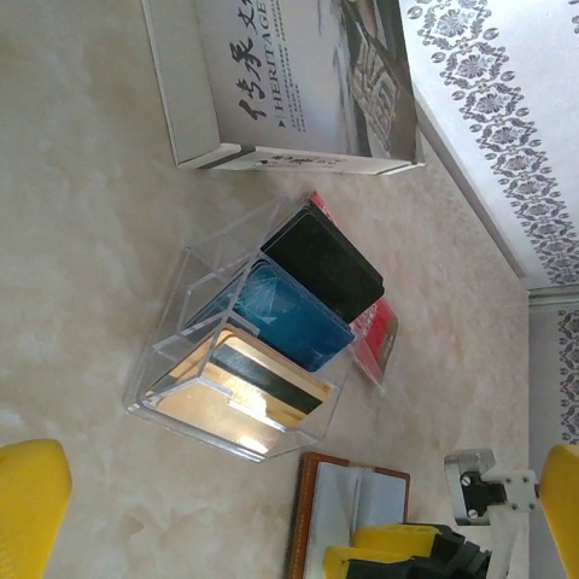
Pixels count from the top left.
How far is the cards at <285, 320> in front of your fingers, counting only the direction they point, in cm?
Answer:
Along the tool axis, the cards at <285, 320> sit beyond the tool tip by 15.4 cm.
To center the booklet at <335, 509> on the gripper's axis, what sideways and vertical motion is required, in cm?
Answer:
The end effector points straight at the booklet at <335, 509> after shifting 2.3 cm to the right and 21.6 cm down.
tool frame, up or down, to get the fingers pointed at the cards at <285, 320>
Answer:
In the gripper's frame, pointing straight at the cards at <285, 320> requires the gripper to move down.
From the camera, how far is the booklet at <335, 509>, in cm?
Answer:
The estimated depth of the booklet at <335, 509> from the camera is 33.8 cm.
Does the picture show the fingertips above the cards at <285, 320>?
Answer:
No.
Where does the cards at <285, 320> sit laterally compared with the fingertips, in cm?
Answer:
I need to move sideways to line up with the cards at <285, 320>, and the move is 1.0 cm to the left.
